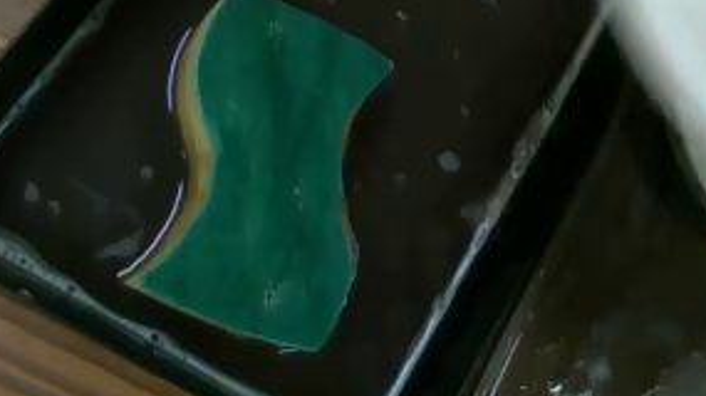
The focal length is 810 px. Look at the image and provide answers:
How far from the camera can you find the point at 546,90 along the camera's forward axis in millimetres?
349

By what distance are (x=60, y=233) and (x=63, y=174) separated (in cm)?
2.0

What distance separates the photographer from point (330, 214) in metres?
0.287

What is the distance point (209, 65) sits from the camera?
10.88 inches

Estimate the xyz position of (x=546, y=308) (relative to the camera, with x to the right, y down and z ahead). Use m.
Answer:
(0.086, 0.049, 0.348)

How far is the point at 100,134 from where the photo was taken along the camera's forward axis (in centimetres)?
28.8

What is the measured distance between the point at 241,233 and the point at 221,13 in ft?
0.245

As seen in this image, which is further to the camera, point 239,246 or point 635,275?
point 635,275

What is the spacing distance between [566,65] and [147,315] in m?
0.204

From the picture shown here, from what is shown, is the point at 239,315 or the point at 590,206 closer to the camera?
the point at 239,315

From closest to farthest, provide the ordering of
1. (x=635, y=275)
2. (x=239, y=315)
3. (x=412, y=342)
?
(x=239, y=315), (x=412, y=342), (x=635, y=275)

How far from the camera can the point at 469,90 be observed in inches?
13.25

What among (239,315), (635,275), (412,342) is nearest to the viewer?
(239,315)

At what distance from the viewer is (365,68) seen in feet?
0.973

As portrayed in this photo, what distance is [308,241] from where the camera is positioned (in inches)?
11.14

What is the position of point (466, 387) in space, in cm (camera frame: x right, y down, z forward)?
(4.5, 7.4, 31.1)

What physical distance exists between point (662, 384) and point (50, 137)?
28.1cm

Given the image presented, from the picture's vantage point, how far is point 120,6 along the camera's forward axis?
0.293m

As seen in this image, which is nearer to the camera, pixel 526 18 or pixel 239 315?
pixel 239 315

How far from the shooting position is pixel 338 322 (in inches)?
12.27

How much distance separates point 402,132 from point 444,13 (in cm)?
5.5

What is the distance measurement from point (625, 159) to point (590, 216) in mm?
34

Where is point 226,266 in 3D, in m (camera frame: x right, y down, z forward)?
(-0.040, 0.022, 0.272)
